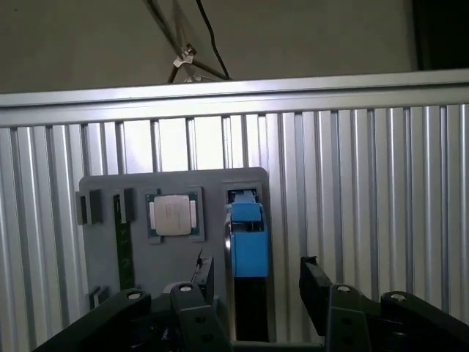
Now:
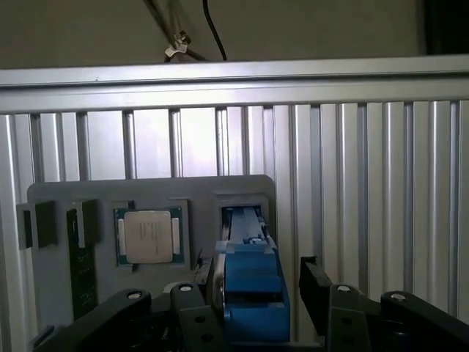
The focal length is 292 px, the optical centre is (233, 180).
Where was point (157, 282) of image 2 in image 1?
[179, 250]
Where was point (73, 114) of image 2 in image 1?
[113, 123]
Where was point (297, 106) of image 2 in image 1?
[284, 114]
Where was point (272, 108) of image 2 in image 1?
[265, 116]
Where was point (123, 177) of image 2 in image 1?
[151, 170]
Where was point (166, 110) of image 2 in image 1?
[184, 119]
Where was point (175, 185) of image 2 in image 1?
[191, 176]
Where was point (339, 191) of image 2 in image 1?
[318, 178]
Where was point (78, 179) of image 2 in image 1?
[117, 172]
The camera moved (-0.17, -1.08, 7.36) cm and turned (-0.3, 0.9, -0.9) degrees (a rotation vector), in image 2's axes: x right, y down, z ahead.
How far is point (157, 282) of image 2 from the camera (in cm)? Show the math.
In image 1: (179, 250)
Lens distortion: small
With the camera's turn undone = (179, 250) rotated by (0.3, -0.9, 0.9) degrees = (173, 248)
Parallax in y = 248 - 282 = -34 px
Pixels from centre = 248 - 180 = 68 px
Depth = (focal length · move down - pixels from centre · move ahead) / parallax = (292 · (-1.08) - 68 · 7.36) / (-34) = (-315.36 - 500.48) / (-34) = -815.84 / (-34) = 24.0 cm
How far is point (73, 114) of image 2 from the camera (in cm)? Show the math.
In image 1: (113, 123)
Lens distortion: small
With the camera's turn undone = (113, 123) rotated by (0.3, -0.9, 0.9) degrees = (108, 119)
Parallax in x = 108 - 73 = 35 px
Pixels from centre = 108 - 233 = -125 px
Depth = (focal length · move right - pixels from centre · move ahead) / parallax = (292 · (-0.17) - (-125) · 7.36) / 35 = (-49.64 - (-920)) / 35 = 870.36 / 35 = 24.9 cm
